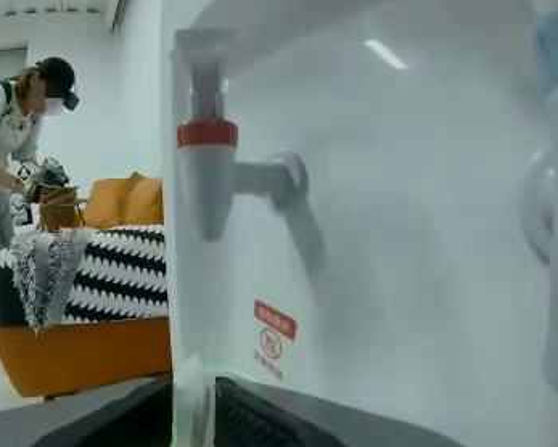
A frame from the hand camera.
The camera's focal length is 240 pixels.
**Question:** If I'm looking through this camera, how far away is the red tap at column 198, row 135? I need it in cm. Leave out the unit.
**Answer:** 10.0

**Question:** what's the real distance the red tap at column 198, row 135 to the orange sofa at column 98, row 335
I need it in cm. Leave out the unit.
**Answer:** 54.3

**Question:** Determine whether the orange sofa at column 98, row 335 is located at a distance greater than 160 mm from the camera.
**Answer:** yes

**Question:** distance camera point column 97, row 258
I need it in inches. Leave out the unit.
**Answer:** 15.4

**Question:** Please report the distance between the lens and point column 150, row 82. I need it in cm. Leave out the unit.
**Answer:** 129.6

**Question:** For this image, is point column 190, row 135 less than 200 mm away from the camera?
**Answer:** yes

